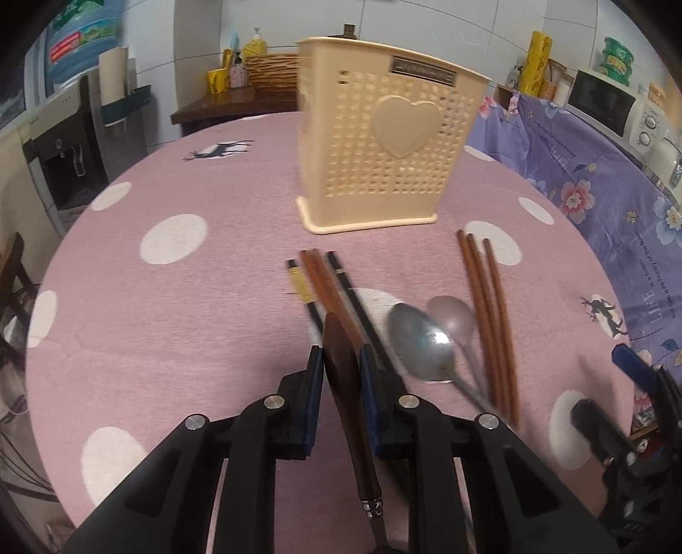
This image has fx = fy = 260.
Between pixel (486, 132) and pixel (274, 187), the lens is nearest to pixel (274, 187).
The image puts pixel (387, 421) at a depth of 2.9in.
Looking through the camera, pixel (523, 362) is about 6.1in away.
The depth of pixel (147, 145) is 25.3in.
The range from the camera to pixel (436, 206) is 9.2in.
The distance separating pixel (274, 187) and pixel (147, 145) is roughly 32.9in.
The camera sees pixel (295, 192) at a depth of 10.1in.
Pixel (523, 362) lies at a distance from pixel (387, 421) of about 5.8in.
